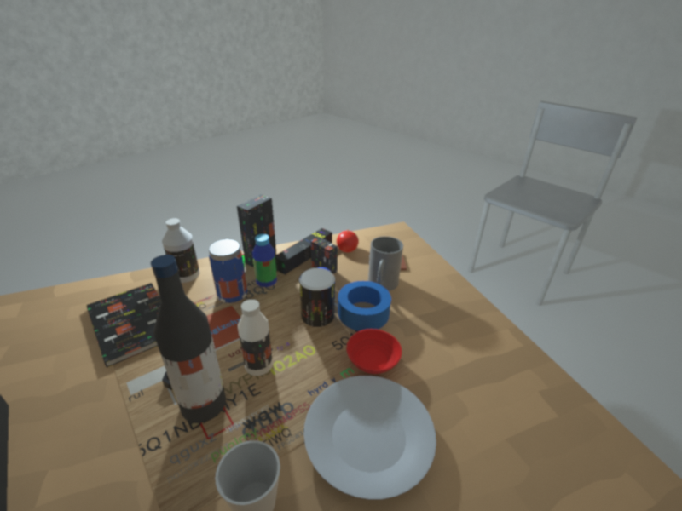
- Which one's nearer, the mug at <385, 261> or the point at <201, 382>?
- The point at <201, 382>.
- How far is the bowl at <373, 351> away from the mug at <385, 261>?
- 8.5 in.
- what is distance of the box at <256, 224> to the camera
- 37.8 in.
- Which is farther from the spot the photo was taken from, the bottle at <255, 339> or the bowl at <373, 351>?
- The bowl.
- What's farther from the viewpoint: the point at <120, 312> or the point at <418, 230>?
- The point at <418, 230>.
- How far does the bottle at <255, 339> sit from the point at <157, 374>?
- 8.4 in.
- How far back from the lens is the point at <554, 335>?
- 69.4 in.
